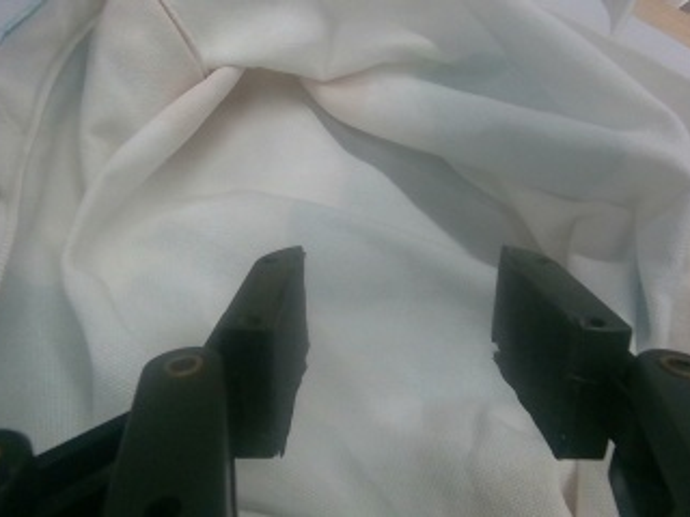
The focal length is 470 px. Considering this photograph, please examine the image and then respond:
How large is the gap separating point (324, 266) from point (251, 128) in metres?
0.086

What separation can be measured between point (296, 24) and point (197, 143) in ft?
0.218

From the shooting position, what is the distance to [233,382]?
0.075 meters

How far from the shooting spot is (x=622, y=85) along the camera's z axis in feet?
0.515

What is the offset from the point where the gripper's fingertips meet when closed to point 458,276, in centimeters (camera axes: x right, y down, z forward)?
(3.0, 0.0, 6.1)

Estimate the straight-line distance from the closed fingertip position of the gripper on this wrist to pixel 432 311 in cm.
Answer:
6.1

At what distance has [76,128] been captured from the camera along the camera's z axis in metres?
0.186

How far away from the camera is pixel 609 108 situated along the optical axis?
6.25 inches

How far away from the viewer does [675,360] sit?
0.219 ft

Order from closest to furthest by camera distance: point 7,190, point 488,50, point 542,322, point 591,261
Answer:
point 542,322, point 7,190, point 591,261, point 488,50

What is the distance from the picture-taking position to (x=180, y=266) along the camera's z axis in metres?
0.163

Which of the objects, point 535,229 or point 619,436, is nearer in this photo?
point 619,436

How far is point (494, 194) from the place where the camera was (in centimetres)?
20.1

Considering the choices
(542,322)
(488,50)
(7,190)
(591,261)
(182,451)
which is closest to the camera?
(182,451)

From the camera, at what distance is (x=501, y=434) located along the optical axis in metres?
0.139

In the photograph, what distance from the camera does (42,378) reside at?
15.6 cm

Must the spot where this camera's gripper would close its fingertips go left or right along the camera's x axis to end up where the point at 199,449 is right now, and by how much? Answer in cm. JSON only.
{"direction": "left", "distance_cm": 2.9}

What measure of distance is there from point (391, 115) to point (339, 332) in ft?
0.325

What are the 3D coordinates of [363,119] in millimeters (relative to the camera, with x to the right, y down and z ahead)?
(9, -63, 214)

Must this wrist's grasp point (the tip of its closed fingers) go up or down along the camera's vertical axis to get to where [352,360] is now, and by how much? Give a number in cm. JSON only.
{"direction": "down", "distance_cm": 2.9}

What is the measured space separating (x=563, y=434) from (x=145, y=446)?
0.063 meters

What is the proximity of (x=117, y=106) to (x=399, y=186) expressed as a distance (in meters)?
0.118

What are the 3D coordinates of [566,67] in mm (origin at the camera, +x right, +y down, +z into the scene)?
(80, -69, 167)

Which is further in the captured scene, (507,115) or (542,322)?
(507,115)

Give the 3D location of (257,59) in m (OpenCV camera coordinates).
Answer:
(-0.038, -0.086, 0.203)

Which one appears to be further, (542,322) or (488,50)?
(488,50)

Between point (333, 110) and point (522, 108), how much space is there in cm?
8.9
